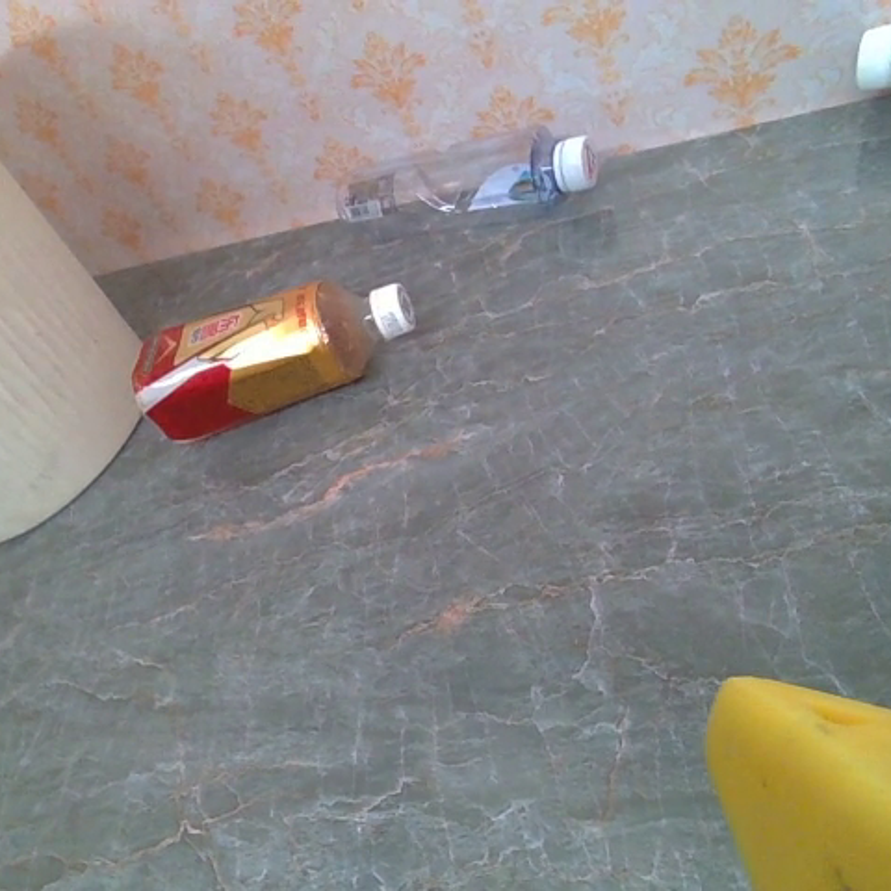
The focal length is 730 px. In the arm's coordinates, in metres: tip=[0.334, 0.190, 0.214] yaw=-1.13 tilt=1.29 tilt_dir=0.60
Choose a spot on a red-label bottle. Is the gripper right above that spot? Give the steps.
Red-label bottle: at (264, 355)
Spot straight below the gripper: below the picture
Error right in the picture ≈ -0.124 m
Error up in the picture ≈ 0.302 m
Picture right, in the arm's axes = (cos(yaw), sin(yaw)) = (cos(-1.13), sin(-1.13)) = (0.427, -0.904)
Picture up, in the arm's axes = (-sin(yaw), cos(yaw)) = (0.904, 0.427)
Move = error right × picture right + error up × picture up = -0.124 × (0.427, -0.904) + 0.302 × (0.904, 0.427) = (0.220, 0.241) m
New position = tip + move = (0.334, 0.190) + (0.220, 0.241) = (0.554, 0.431) m
Distance to move = √(0.220² + 0.241²) = 0.326 m
Lined up (within 0.02 m)? 0.326 ≥ 0.02, so no
